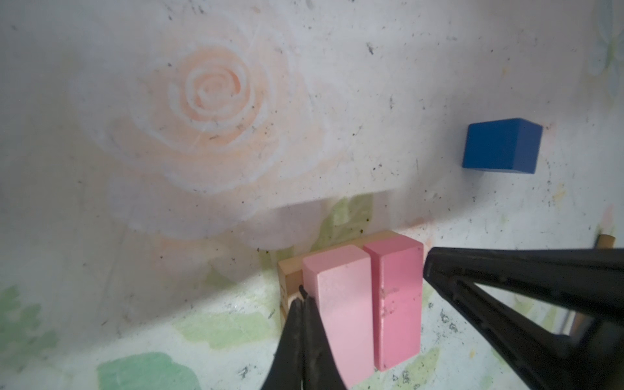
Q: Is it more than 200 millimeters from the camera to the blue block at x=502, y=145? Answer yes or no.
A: No
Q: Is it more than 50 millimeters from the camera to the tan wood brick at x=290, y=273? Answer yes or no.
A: Yes
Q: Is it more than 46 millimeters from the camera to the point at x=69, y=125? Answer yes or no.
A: Yes
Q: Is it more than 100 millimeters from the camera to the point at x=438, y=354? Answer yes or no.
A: Yes
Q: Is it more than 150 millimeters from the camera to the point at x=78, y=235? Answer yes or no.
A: No
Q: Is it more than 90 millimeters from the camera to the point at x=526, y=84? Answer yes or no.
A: Yes
